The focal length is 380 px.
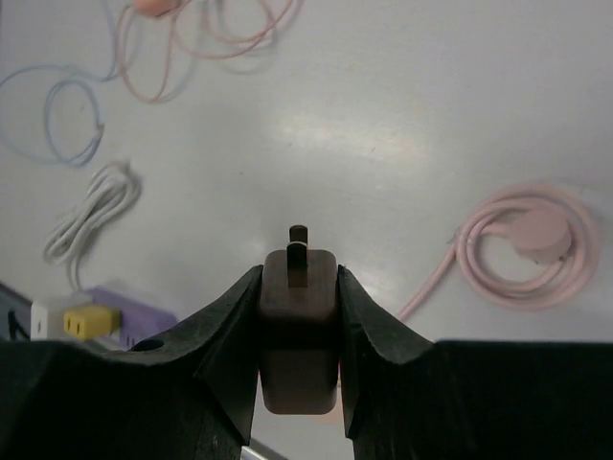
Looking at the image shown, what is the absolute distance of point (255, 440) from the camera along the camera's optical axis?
68mm

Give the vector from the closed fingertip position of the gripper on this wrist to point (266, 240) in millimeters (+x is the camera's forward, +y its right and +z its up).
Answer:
(237, -43, 6)

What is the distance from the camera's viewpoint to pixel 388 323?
3.49 inches

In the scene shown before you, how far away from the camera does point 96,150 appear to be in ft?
1.606

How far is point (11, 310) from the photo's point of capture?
60.5 centimetres

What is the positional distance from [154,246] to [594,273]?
0.439 metres

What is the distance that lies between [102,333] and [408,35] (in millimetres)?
444

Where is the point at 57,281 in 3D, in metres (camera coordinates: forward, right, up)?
(0.549, -0.377, -0.078)

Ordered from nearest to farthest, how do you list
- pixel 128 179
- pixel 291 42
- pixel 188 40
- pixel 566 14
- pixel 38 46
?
pixel 566 14, pixel 291 42, pixel 188 40, pixel 128 179, pixel 38 46

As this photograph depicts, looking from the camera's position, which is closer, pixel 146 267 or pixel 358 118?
pixel 358 118

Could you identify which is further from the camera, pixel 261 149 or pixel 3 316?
pixel 3 316

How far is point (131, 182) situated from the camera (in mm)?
457

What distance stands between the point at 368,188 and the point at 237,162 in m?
0.145

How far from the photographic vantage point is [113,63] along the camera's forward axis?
0.463m

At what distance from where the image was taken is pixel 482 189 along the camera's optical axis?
0.296 m

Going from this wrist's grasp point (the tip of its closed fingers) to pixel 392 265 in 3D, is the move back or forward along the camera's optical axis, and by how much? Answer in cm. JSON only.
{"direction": "forward", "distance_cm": 18.3}

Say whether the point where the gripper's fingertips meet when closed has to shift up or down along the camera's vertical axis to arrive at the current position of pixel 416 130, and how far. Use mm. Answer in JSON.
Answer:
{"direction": "up", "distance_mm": 100}

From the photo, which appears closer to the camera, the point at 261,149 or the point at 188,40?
the point at 261,149

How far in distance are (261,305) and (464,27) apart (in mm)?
293

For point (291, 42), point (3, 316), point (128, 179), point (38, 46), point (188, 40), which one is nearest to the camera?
point (291, 42)

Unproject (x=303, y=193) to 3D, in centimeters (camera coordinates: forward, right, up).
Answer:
(36.4, -1.1, 3.4)

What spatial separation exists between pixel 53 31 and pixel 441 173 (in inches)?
21.67

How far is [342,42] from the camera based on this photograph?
336mm

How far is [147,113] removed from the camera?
446 mm

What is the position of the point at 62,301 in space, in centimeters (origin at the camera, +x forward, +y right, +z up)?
(44.7, -30.2, -8.8)

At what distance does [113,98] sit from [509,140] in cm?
45.1

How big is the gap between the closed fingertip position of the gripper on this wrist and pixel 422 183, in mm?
201
